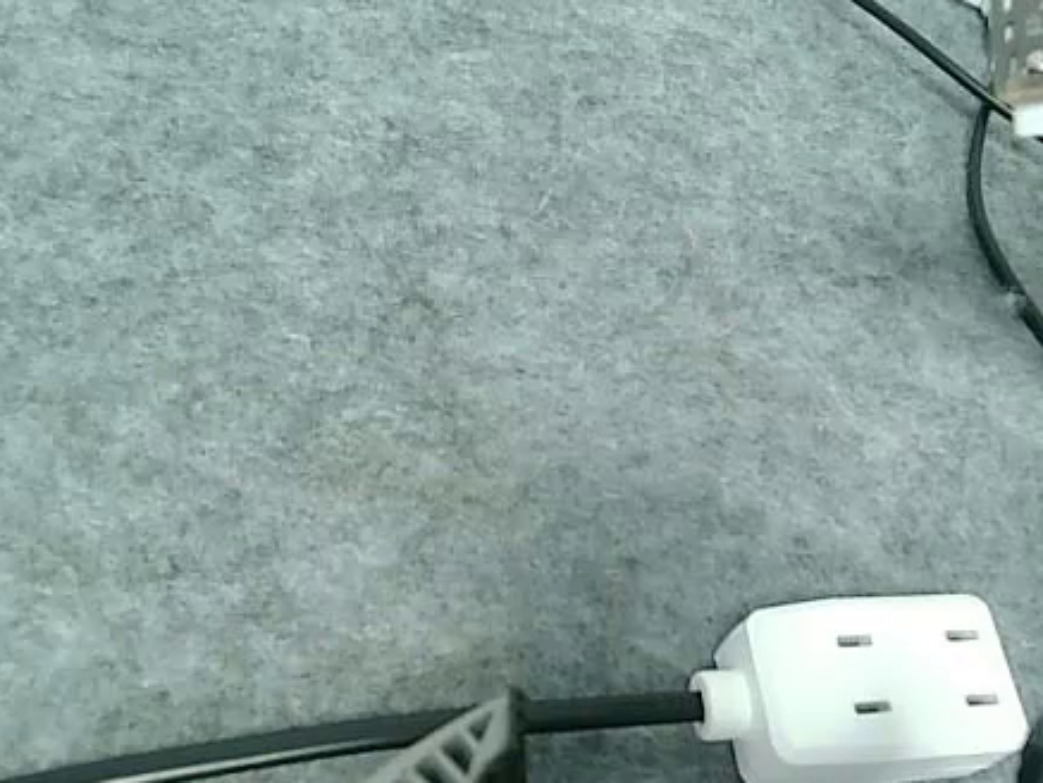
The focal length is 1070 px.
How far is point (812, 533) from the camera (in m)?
0.214
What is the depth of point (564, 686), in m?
0.185
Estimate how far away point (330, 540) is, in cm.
18.6
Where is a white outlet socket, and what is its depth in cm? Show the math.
Position in the image: (862, 693)
Opposite edges: (705, 707), (1013, 676)
Size in pixels = √((1013 − 705)² + (707 − 676)²) = 310 px
Real size ≈ 5.5 cm
Depth = focal length × real size / size in pixels = 1070 × 5.5 / 310 = 19.0 cm
